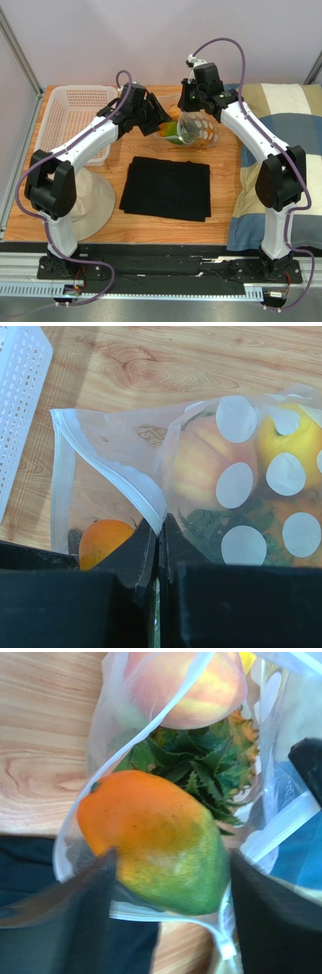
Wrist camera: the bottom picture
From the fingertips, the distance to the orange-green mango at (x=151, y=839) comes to 1.5 centimeters.
